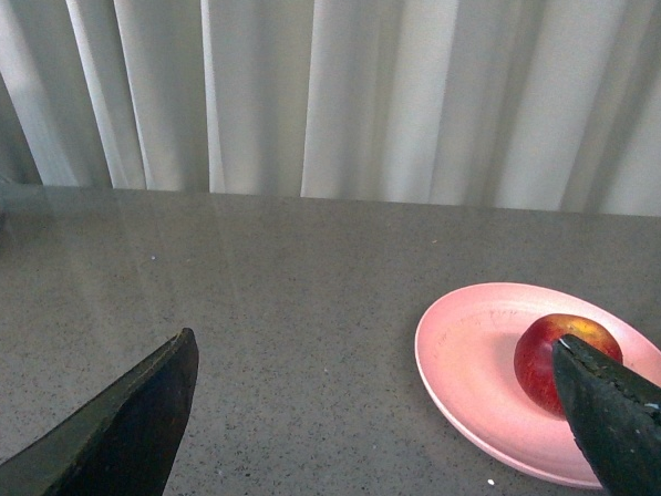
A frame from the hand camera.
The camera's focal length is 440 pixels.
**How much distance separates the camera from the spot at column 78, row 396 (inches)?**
15.2 inches.

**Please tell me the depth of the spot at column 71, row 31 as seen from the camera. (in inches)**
25.5 inches.

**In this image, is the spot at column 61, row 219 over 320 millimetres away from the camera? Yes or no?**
Yes.

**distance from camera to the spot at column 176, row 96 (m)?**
0.675 metres.

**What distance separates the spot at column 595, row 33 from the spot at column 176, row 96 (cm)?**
58.7 centimetres.

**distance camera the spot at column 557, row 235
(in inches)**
25.1 inches.

